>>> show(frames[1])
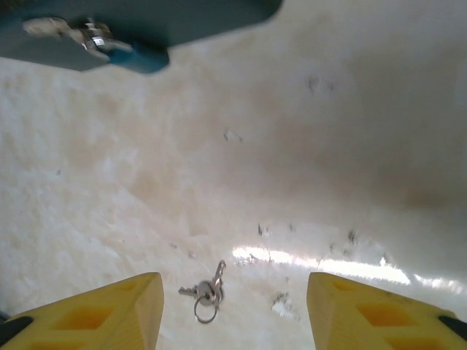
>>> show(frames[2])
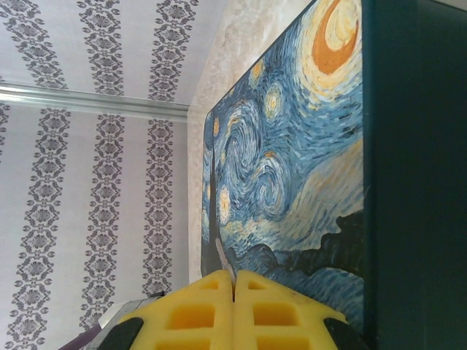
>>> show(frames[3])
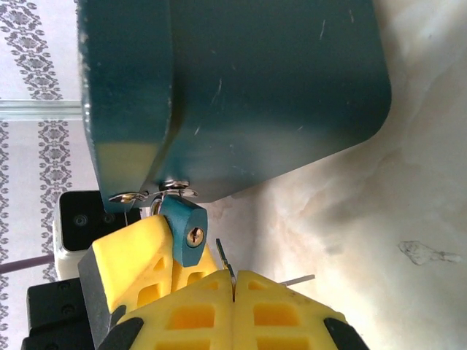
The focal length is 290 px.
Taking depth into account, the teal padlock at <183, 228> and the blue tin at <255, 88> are 7.1 cm apart.
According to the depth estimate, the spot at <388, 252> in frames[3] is 9.2 cm from the camera.
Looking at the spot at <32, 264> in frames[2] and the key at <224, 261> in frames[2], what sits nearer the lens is the key at <224, 261> in frames[2].
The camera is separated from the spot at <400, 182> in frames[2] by 6.7 cm.
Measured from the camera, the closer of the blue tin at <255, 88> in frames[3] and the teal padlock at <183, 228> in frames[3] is the blue tin.
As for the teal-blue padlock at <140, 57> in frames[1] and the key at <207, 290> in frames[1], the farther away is the key.
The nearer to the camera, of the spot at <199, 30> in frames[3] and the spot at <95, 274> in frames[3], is the spot at <199, 30> in frames[3].
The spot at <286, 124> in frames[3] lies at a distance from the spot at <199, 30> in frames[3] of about 2.7 cm.
